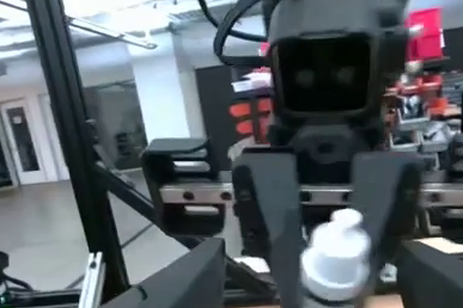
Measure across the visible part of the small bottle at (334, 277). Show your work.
Actual span ≈ 1.7 cm
Opposite edges: (302, 275), (366, 279)
Span in the image = sqrt((366 - 302)^2 + (279 - 275)^2) = 64 px
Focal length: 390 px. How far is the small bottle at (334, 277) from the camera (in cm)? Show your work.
Distance from the camera = focal length * actual span / span in the image = 390 * 1.7 / 64 = 10.4 cm
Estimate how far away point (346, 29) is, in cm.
16.2
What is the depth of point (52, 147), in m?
4.74
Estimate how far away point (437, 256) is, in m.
0.09
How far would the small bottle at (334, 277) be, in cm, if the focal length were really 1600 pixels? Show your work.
Distance from the camera = focal length * actual span / span in the image = 1600 * 1.7 / 64 = 42.5 cm
